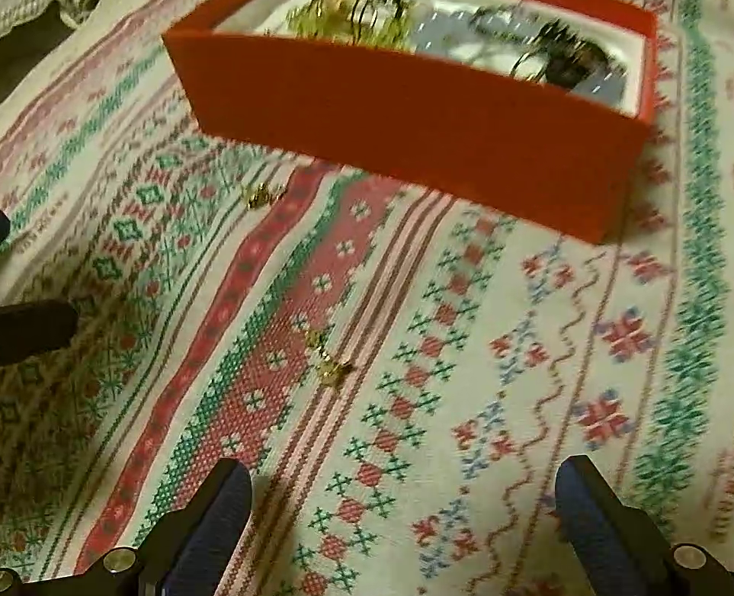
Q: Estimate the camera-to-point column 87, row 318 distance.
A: 15.8 cm
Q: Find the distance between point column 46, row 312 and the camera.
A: 13.1 cm
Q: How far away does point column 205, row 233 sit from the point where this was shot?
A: 17.0 cm
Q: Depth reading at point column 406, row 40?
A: 15.5 cm
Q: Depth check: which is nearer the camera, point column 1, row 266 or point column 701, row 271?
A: point column 701, row 271
